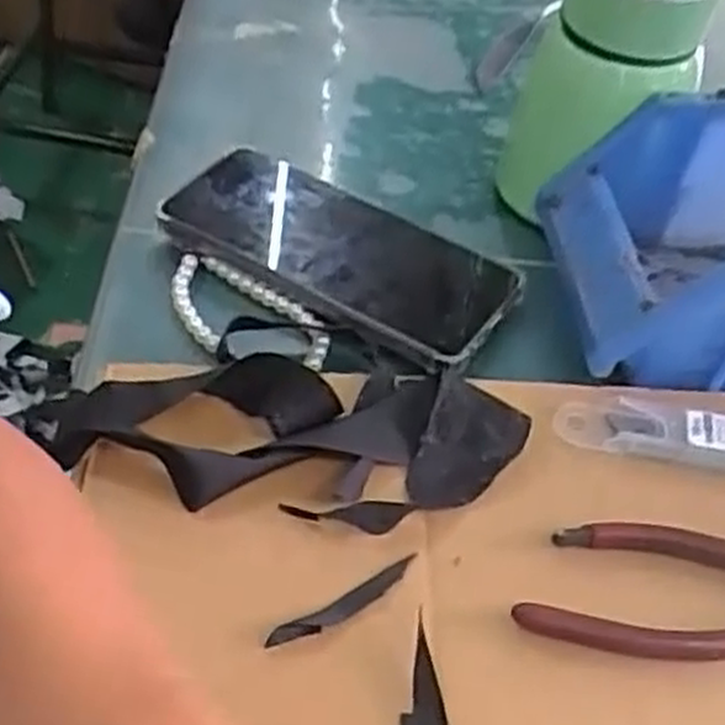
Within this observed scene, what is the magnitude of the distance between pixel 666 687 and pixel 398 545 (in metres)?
0.10

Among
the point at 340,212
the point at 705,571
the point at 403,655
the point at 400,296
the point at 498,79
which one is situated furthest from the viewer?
the point at 498,79

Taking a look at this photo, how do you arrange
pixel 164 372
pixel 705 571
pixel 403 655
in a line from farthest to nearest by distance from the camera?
pixel 164 372 → pixel 705 571 → pixel 403 655

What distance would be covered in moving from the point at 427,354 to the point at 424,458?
0.210 ft

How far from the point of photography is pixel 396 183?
1.774ft

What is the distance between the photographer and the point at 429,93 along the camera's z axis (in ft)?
2.03

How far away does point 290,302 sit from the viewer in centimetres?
44.0

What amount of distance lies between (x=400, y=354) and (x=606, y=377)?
8.7 cm

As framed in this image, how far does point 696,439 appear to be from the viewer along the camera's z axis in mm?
381

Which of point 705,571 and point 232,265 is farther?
point 232,265

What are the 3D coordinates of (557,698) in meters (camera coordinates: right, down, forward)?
(0.064, 0.110, 0.301)

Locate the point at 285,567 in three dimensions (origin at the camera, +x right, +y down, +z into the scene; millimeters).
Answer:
(-27, 73, 327)

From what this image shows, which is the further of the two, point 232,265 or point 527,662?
point 232,265

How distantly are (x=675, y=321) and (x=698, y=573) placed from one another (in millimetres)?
104

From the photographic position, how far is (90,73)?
2.19 meters

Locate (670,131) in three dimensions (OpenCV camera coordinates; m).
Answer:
(0.139, -0.102, 0.478)

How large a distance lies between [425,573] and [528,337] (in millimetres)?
155

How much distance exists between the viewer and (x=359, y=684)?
11.60 inches

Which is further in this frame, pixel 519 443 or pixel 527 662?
pixel 519 443

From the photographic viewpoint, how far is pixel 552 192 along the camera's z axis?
1.578 ft

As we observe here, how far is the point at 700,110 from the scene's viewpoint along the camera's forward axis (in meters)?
0.47

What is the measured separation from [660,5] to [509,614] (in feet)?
0.91

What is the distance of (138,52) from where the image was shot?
1.89 m
